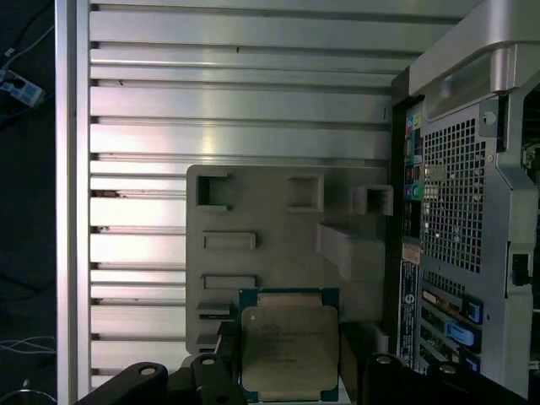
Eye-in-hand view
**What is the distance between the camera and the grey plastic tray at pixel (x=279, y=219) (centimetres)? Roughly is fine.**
Approx. 36 cm.

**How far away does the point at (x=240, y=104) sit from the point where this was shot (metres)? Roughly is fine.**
Approx. 0.36 m.

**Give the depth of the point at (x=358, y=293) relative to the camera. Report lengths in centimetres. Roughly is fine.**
Approx. 37 cm.

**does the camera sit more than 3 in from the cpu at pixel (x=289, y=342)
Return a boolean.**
True

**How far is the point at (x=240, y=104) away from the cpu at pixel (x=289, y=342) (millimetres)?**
Approx. 279 mm.

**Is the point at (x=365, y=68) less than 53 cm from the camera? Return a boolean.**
True

